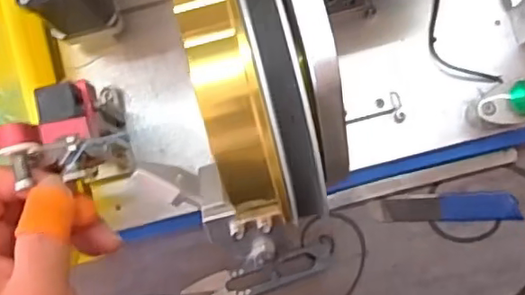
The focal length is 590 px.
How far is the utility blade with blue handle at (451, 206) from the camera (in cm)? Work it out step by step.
Edges: (381, 209), (519, 205)
Physical size: about 9.4 cm
Size in the image = sqrt((519 - 381)^2 + (209 - 205)^2) = 138 px
Depth = focal length * physical size / size in the image = 590 * 9.4 / 138 = 40.2 cm
